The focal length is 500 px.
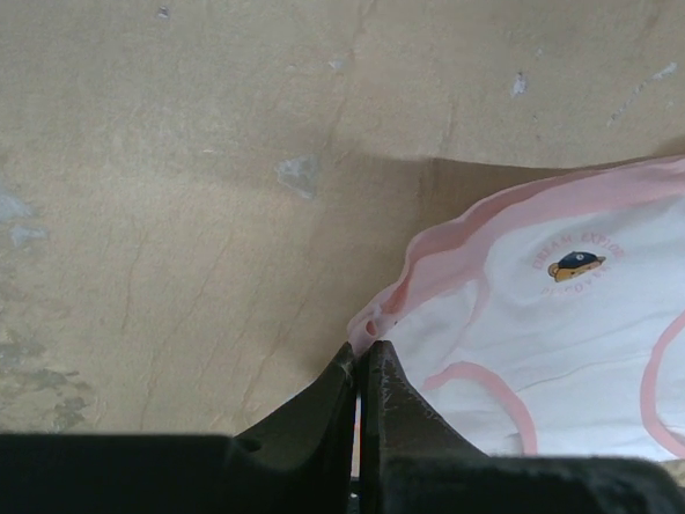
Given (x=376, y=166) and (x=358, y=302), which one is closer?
(x=376, y=166)

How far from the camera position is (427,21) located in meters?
0.161

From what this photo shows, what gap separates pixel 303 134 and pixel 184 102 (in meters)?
0.041

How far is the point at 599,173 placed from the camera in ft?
0.610

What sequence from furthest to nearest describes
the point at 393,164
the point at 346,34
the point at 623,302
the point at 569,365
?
1. the point at 569,365
2. the point at 623,302
3. the point at 393,164
4. the point at 346,34

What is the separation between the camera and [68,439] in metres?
0.036

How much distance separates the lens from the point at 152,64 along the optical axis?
0.553ft

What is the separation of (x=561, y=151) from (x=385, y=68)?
0.243ft

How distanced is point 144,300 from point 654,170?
215mm

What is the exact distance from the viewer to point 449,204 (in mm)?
195

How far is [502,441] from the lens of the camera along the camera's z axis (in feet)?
0.858

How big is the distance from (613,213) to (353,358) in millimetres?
130

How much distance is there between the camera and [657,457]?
27.2 cm

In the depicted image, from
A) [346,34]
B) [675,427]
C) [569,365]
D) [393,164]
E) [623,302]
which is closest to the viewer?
[346,34]

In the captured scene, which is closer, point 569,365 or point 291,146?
point 291,146

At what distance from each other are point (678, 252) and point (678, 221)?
1.7 cm

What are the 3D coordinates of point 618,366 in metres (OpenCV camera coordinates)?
(0.142, 0.056, 0.240)

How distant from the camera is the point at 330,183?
0.190m

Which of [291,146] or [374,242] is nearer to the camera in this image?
[291,146]

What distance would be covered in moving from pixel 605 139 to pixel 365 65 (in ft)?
0.313

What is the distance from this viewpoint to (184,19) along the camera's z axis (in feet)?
0.530

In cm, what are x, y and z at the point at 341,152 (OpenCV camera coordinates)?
(0.0, -3.8, 18.4)

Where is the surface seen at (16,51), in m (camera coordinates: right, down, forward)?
(-0.101, -0.064, 0.167)
